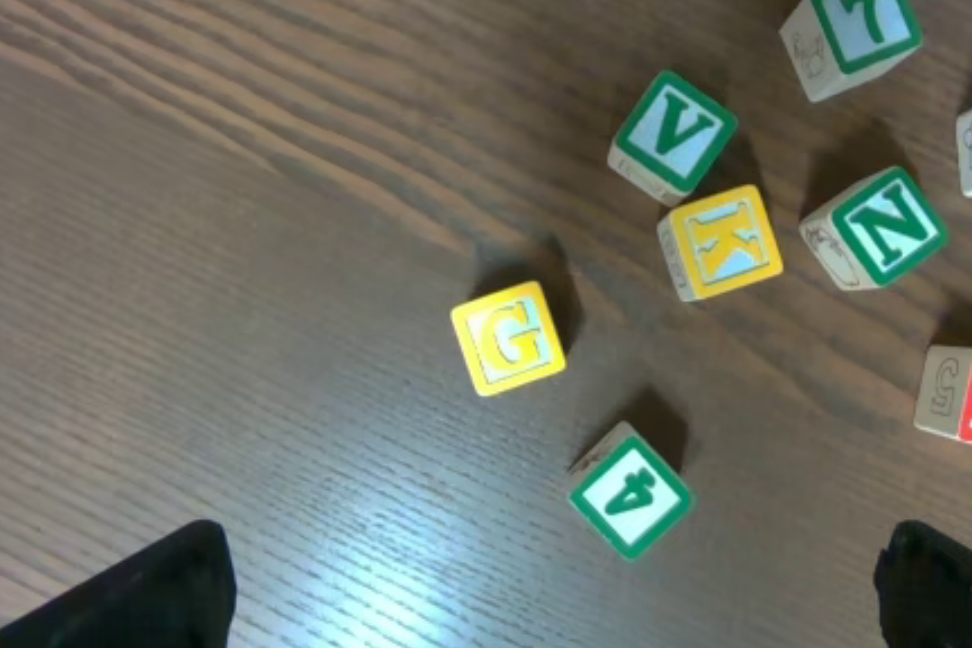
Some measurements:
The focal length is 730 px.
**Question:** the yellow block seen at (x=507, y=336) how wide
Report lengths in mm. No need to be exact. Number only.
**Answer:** 30

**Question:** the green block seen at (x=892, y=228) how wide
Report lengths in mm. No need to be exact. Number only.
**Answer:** 28

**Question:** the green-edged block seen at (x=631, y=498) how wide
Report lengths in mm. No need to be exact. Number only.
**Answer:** 30

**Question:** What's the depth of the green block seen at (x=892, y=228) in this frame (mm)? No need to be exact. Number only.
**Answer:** 233

